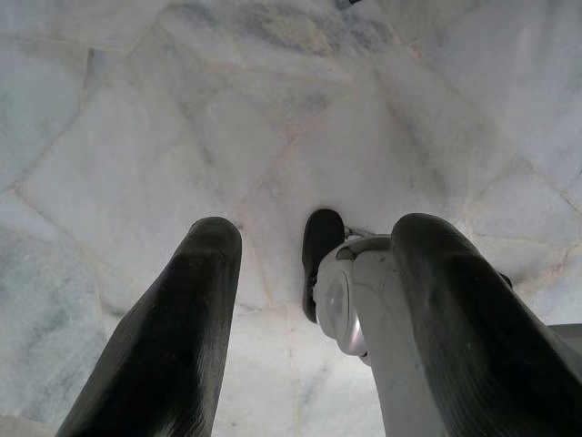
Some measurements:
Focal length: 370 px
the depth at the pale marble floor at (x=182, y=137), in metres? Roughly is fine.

0.63

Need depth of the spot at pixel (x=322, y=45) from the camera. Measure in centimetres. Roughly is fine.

63

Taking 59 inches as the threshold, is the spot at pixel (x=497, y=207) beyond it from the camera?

No.

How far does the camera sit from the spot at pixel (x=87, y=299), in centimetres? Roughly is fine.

64

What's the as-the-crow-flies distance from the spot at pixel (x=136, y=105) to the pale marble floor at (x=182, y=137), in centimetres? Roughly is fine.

9

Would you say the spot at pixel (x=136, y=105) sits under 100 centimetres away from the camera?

Yes.

